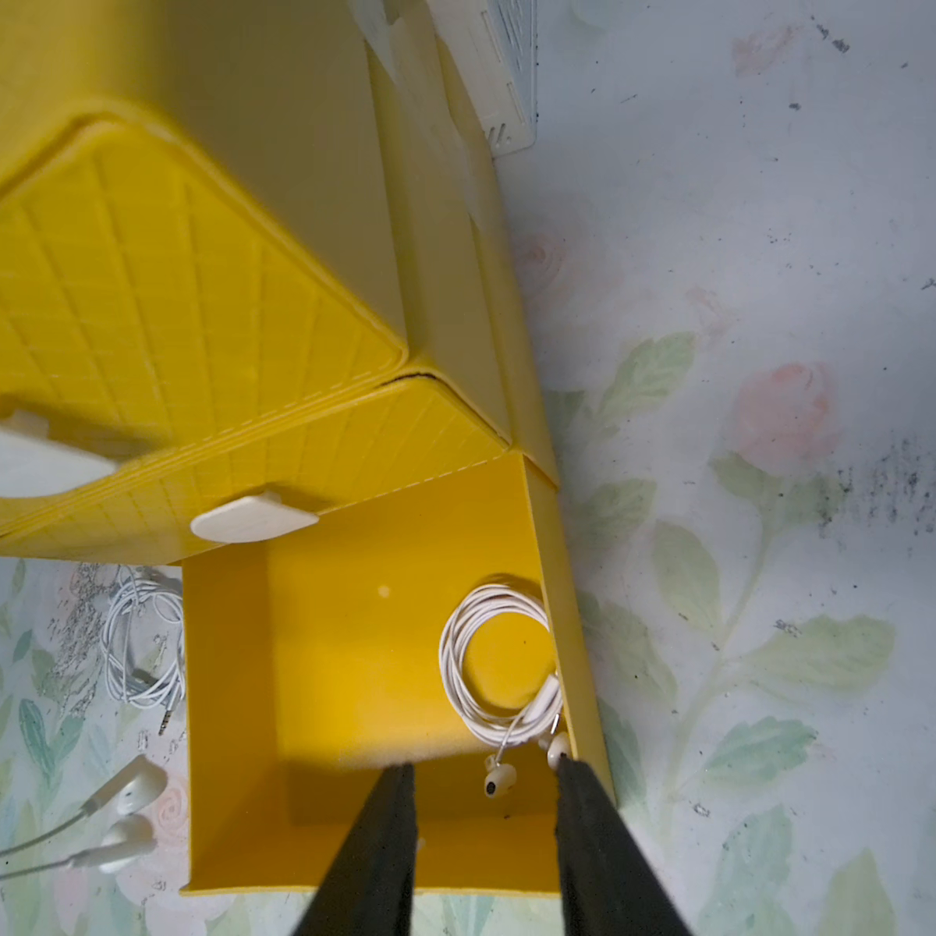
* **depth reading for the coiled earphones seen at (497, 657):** 25.9 cm
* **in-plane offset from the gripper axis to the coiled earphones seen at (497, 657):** Right 1.2 cm / down 9.8 cm
